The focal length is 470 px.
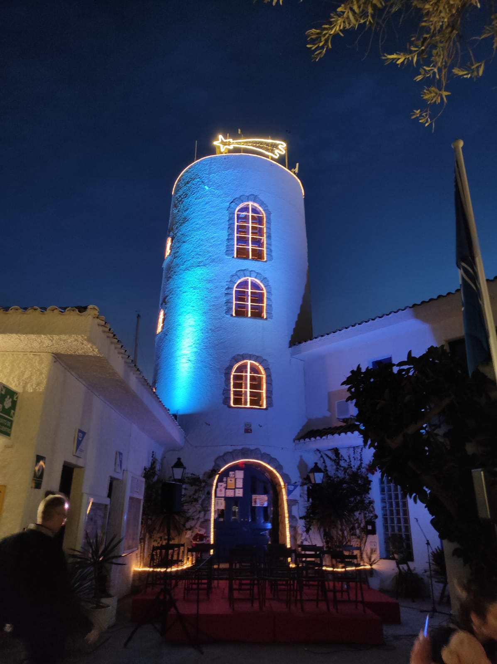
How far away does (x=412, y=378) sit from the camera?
12.9 ft

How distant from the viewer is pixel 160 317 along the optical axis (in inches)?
623

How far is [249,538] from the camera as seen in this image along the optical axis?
12.5 meters

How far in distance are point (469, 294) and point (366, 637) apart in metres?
4.98

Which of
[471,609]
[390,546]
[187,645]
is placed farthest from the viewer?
[390,546]

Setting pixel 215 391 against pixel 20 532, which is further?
pixel 215 391

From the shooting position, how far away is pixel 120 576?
9516 mm

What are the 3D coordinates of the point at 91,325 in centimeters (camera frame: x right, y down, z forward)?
(-195, -8, 586)

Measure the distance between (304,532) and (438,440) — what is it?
373 inches

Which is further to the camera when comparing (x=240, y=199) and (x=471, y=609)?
(x=240, y=199)

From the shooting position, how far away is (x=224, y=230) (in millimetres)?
15156

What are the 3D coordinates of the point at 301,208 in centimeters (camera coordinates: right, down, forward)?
(195, -454, 1727)

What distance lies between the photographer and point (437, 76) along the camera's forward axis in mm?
3982

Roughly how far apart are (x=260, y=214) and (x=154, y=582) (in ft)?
37.2

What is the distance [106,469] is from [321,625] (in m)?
4.46

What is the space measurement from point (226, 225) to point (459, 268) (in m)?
10.8

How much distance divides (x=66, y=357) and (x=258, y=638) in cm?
480

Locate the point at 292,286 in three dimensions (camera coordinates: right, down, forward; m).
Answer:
(1.45, -1.51, 15.51)

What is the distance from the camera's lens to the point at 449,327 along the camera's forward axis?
1120 centimetres

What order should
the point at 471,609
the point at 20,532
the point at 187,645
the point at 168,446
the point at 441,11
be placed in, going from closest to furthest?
the point at 471,609 < the point at 20,532 < the point at 441,11 < the point at 187,645 < the point at 168,446

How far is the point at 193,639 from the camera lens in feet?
21.4

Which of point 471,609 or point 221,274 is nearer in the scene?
point 471,609

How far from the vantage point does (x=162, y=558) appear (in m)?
10.4
